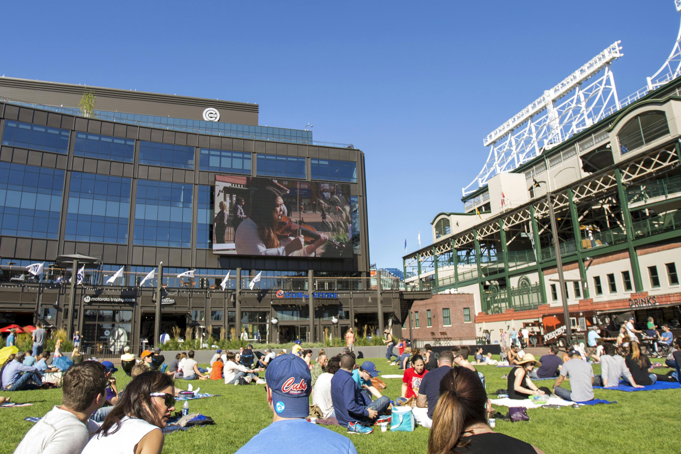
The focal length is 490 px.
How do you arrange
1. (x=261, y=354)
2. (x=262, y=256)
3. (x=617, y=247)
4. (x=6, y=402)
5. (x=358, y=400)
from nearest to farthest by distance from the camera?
(x=358, y=400) → (x=6, y=402) → (x=261, y=354) → (x=617, y=247) → (x=262, y=256)

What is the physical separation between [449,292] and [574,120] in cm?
2199

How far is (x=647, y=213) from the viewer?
34590 mm

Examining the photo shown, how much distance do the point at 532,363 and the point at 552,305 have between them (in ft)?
94.6

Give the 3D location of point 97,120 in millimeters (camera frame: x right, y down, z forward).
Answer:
(-25395, -11144, 49714)

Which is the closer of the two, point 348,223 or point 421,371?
point 421,371

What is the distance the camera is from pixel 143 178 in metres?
50.7

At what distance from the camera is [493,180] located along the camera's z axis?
48002 mm

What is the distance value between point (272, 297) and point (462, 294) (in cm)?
1756

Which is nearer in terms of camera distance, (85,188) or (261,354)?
(261,354)

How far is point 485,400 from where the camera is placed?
2.80 m

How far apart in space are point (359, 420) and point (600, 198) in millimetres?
34924

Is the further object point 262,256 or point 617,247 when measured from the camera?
point 262,256

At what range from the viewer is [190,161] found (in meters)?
53.3

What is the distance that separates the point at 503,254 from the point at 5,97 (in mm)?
74470

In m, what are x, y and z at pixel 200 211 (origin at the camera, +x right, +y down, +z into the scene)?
(-15.14, -1.69, 52.15)

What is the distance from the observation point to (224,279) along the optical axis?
42471 millimetres

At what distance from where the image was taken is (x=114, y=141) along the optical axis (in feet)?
165

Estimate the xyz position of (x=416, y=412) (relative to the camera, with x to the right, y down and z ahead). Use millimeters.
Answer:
(1391, 3457, 9511)

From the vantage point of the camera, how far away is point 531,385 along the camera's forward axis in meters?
11.7

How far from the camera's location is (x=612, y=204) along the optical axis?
38751 mm

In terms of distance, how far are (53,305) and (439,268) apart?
37.9 meters

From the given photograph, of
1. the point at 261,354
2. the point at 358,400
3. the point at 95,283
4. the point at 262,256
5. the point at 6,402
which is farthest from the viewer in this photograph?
the point at 262,256
